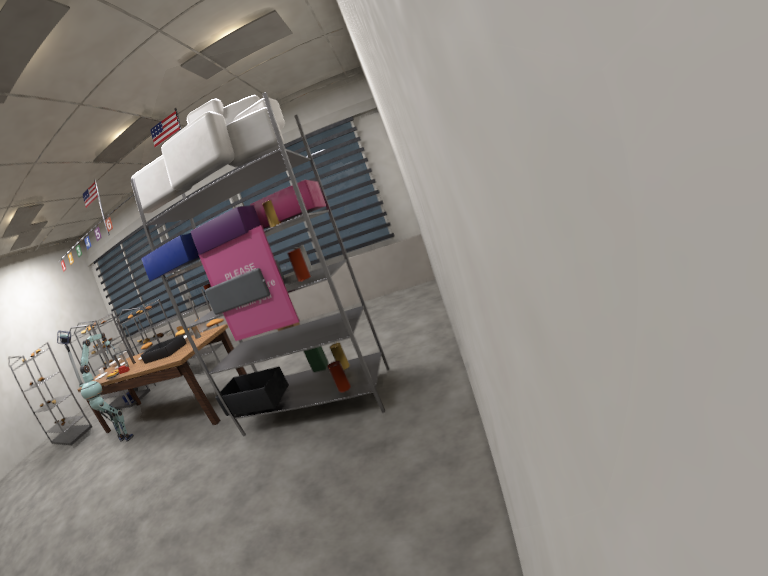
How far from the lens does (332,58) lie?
429.4 cm

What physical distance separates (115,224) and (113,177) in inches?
82.38

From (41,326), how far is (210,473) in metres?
6.962

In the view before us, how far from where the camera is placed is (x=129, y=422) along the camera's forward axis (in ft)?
12.087

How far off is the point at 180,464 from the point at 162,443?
77.4 centimetres

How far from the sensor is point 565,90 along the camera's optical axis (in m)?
0.082

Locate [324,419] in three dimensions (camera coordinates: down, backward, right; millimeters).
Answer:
(1155, -2646, -522)

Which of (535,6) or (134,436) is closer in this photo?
(535,6)

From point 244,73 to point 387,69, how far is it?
4.192 m

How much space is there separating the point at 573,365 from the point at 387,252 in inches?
219.83

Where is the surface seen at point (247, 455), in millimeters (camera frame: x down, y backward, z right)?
(1458, -2379, -1188)

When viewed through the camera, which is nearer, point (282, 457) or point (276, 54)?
point (282, 457)

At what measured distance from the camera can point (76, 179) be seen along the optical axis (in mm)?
3653

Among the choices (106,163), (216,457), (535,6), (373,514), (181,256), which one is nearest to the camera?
(535,6)

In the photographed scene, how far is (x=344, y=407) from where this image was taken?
9.004 ft

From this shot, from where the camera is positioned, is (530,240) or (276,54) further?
(276,54)

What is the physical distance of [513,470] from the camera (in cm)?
61.7

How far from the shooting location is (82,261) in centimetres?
613.1

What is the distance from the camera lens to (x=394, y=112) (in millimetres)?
1006

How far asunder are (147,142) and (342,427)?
556.0 centimetres

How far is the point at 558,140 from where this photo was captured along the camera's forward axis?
10.2 cm

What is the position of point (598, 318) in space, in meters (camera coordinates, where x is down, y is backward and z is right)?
(0.013, -0.115, 0.091)

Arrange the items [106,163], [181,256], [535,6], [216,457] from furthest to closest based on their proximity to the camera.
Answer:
[106,163] > [216,457] > [181,256] > [535,6]
